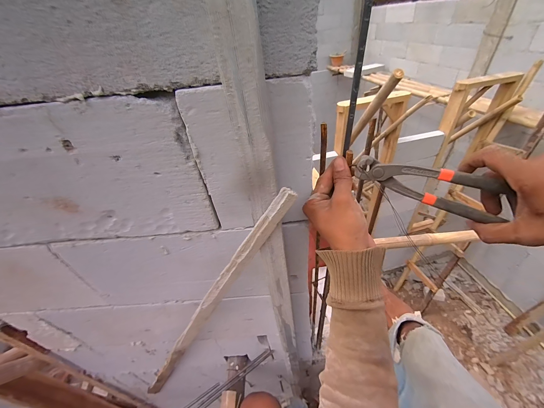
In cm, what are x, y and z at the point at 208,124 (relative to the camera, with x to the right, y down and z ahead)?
(-6.9, -8.6, 25.3)

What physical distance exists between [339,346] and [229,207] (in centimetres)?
22.1

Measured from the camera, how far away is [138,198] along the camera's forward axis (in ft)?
1.022

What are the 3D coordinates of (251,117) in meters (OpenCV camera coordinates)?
(-0.019, -0.079, 0.212)

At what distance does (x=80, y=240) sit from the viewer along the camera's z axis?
36.6cm

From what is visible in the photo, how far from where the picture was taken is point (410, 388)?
0.553 m

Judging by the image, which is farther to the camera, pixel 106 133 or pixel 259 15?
pixel 106 133

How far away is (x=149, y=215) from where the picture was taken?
1.096 ft

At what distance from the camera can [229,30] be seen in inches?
6.70

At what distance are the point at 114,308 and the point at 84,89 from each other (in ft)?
1.504

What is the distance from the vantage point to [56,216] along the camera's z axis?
0.331 metres

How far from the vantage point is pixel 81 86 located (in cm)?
22.6

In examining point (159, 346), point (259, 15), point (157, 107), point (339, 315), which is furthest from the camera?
point (159, 346)

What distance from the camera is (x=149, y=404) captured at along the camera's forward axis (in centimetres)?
100.5

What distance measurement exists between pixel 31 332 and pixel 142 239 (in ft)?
1.574

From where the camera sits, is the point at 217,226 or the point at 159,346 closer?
the point at 217,226

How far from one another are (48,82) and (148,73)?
0.098 m

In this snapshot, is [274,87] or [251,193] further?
[251,193]

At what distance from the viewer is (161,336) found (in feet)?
1.976

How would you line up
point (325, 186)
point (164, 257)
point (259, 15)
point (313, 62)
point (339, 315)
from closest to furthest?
point (259, 15) < point (313, 62) < point (339, 315) < point (325, 186) < point (164, 257)

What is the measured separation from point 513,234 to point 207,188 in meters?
0.349

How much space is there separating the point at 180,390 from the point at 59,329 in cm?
70.9

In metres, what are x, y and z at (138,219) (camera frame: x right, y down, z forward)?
(-0.195, 0.023, 0.338)
